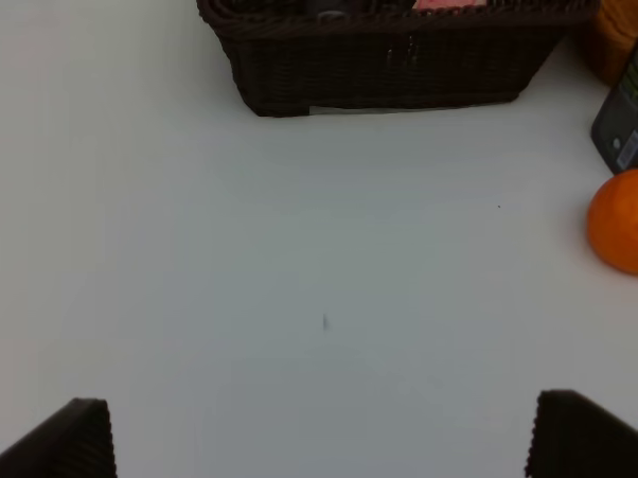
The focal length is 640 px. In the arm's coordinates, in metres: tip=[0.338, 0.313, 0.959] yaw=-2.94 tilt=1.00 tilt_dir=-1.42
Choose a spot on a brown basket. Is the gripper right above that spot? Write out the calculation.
Brown basket: pixel (403, 58)
Where the gripper would land: below the picture
Error right in the picture ≈ 0.092 m
Error up in the picture ≈ 0.360 m
Picture right, in the arm's axes = (cos(yaw), sin(yaw)) = (cos(-2.94), sin(-2.94)) = (-0.980, -0.200)
Picture up, in the arm's axes = (-sin(yaw), cos(yaw)) = (0.200, -0.980)
Move = error right × picture right + error up × picture up = 0.092 × (-0.980, -0.200) + 0.360 × (0.200, -0.980) = (-0.018, -0.371) m
Target = tip + move = (0.338, 0.313) + (-0.018, -0.371) = (0.320, -0.058) m
Length of the move = √((-0.018)² + (-0.371)²) = 0.371 m
Lined up (within 0.02 m)? 0.371 ≥ 0.02, so no
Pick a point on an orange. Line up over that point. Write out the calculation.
Orange: pixel (613, 211)
Where the gripper would land: below the picture
Error right in the picture ≈ 0.229 m
Error up in the picture ≈ 0.232 m
Picture right, in the arm's axes = (cos(yaw), sin(yaw)) = (cos(-2.94), sin(-2.94)) = (-0.980, -0.200)
Picture up, in the arm's axes = (-sin(yaw), cos(yaw)) = (0.200, -0.980)
Move = error right × picture right + error up × picture up = 0.229 × (-0.980, -0.200) + 0.232 × (0.200, -0.980) = (-0.178, -0.273) m
Target = tip + move = (0.338, 0.313) + (-0.178, -0.273) = (0.160, 0.040) m
Length of the move = √((-0.178)² + (-0.273)²) = 0.326 m
Lined up to begin with (within 0.02 m)? 0.326 ≥ 0.02, so no
